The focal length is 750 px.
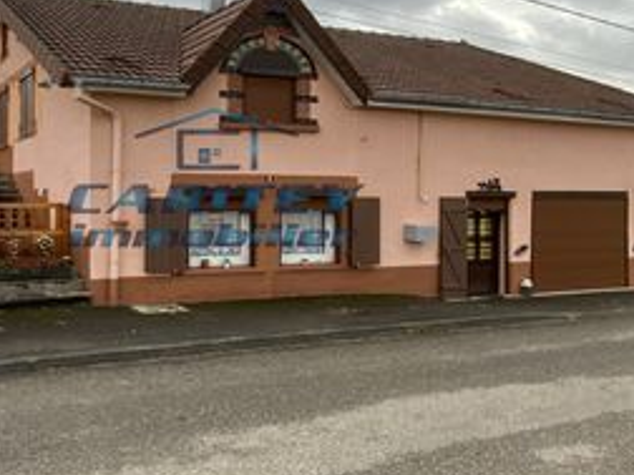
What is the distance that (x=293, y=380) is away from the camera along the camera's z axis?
27.2 ft

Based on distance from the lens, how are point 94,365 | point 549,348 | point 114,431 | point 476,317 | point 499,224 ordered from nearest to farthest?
point 114,431, point 94,365, point 549,348, point 476,317, point 499,224

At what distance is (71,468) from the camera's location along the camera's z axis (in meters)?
5.32

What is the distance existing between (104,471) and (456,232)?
11.0 metres

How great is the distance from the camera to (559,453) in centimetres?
611

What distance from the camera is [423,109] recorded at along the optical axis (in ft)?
48.2

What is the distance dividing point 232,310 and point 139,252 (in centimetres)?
179

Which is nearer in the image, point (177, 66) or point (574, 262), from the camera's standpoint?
point (177, 66)

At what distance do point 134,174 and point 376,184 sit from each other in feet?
15.6

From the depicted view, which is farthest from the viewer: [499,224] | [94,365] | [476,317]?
[499,224]

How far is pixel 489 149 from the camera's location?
1577 cm

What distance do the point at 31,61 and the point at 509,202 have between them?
10320 mm

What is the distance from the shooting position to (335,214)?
557 inches

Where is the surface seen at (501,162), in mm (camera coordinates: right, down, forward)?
(3686, -1597, 15961)

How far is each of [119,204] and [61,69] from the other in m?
2.35

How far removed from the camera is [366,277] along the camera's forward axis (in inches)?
565

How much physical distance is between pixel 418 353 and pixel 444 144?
6136 millimetres

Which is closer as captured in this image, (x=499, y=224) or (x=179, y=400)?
(x=179, y=400)

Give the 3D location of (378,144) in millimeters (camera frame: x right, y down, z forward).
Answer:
(1082, -1795, 14357)

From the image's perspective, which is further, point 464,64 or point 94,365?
point 464,64

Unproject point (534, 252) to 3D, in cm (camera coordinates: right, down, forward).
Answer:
(444, 27, 1653)

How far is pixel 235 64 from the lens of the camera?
41.7 ft

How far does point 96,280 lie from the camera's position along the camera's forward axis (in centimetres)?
1178
